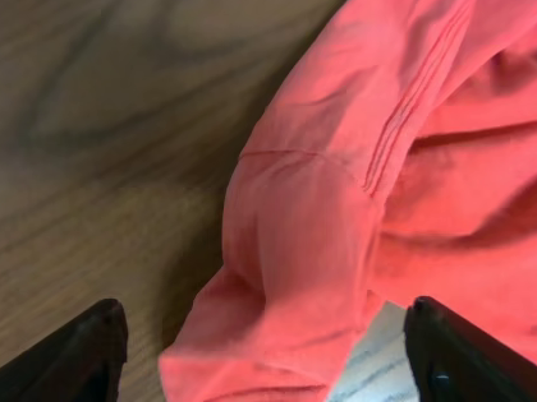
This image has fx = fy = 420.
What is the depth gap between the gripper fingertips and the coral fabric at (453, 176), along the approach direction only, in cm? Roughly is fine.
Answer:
13
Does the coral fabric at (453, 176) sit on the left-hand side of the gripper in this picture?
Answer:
no
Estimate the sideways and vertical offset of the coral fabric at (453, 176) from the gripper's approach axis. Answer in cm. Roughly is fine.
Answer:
right by 10, down by 3
